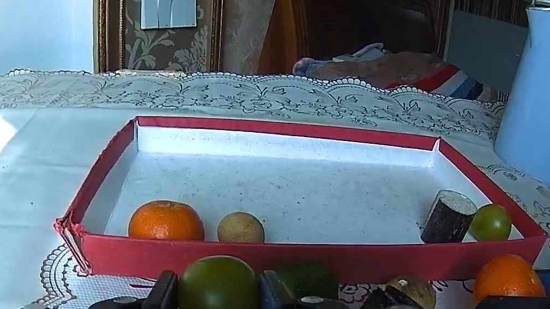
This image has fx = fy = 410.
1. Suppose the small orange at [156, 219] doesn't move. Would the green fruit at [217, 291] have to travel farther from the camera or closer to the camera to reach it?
Farther.
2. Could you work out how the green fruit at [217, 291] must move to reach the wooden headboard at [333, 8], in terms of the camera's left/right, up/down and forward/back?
Right 43.4 cm, then up 68.8 cm, then forward 125.6 cm.
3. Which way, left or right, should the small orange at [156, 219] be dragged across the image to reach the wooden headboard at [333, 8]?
Right.
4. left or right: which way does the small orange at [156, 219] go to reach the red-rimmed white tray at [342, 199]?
Right.
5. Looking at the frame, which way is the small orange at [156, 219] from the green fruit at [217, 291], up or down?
Up.
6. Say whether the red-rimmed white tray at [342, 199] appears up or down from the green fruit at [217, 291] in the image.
Up.
